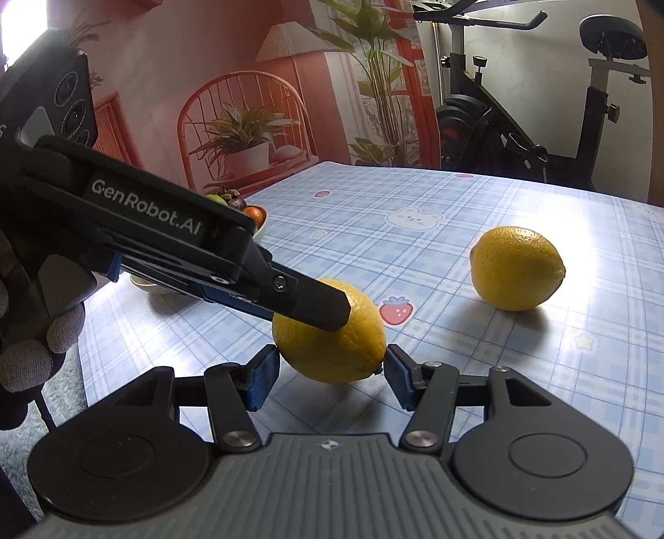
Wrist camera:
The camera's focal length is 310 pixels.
### Quick one: depth of pixel (369, 202), in cm?
41.1 cm

### Is pixel (204, 60) nearer the camera than pixel (294, 282) is? (yes/no)
no

### Give the depth of pixel (149, 91) relative to the camera. Report lengths in cm.
67.0 cm

### Pixel (149, 91) and pixel (369, 202): distance, in cm?
75.5 cm

